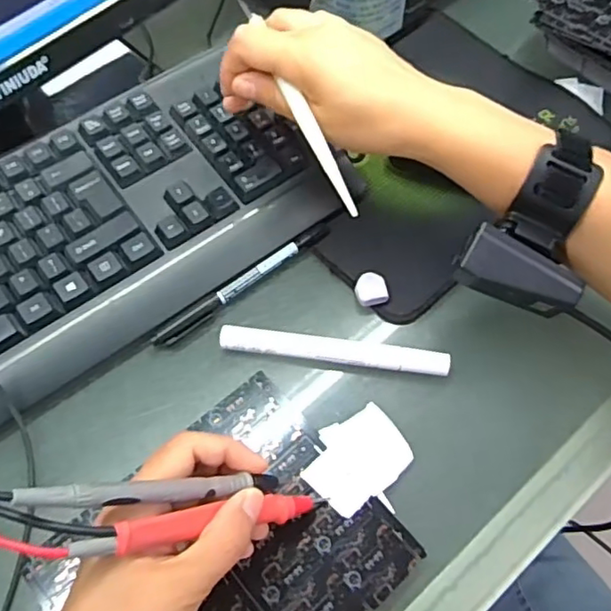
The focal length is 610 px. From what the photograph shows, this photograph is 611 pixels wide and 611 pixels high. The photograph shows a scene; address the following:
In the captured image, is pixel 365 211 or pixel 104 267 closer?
pixel 104 267

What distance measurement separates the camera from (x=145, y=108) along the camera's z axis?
443 millimetres

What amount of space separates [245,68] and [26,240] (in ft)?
0.580

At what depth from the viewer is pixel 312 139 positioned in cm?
35.4

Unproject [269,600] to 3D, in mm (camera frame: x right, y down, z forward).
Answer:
(-19, 156, 322)

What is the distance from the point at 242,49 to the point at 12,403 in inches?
9.71

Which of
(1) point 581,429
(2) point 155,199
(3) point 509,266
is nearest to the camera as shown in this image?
(3) point 509,266

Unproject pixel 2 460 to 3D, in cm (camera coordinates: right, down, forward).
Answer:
(-17.4, 8.9, 35.5)

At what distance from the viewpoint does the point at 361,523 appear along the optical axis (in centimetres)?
34.0

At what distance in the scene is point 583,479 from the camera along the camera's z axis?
35.9 centimetres

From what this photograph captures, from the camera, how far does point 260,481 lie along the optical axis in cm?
31.3

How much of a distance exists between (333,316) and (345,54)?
16.1cm

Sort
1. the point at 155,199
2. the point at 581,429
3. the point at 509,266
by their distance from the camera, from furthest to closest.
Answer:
the point at 155,199 > the point at 581,429 > the point at 509,266

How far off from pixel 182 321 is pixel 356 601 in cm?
19.7

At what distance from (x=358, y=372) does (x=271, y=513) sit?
110 millimetres

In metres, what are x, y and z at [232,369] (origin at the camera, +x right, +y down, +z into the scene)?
(-0.047, 0.041, 0.393)

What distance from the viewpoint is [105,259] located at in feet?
1.298

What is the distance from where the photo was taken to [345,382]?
0.382 meters

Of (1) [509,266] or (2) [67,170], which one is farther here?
(2) [67,170]

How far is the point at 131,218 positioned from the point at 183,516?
208 mm

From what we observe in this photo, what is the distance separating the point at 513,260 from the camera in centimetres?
33.8

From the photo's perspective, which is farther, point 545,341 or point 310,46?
point 545,341

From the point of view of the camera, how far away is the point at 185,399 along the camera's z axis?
387mm
